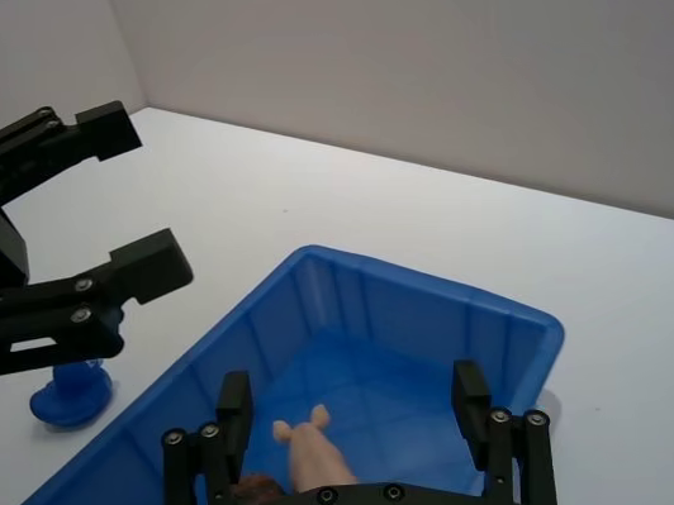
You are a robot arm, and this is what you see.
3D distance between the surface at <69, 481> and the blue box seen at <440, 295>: 8.4 in
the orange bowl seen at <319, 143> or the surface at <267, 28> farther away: no orange bowl in view
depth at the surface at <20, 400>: 14.7 in
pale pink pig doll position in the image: <316, 457>
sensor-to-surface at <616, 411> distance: 11.6 in
